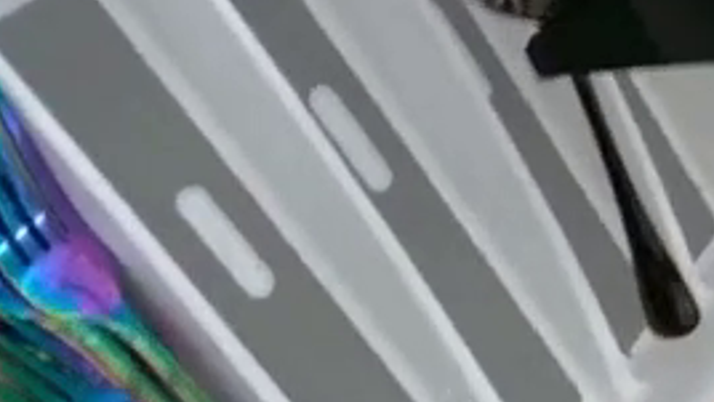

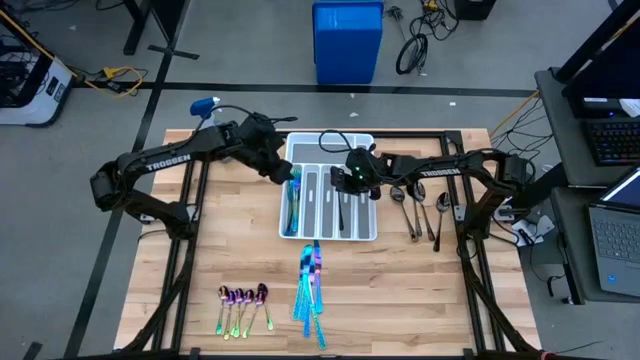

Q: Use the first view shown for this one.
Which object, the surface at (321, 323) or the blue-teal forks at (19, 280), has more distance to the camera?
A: surface at (321, 323)
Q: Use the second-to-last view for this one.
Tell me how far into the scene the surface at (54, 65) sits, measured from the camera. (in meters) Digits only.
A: 0.270
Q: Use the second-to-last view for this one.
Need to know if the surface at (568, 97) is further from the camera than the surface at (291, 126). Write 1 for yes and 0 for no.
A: 1
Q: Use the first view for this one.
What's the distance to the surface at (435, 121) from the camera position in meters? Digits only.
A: 0.326
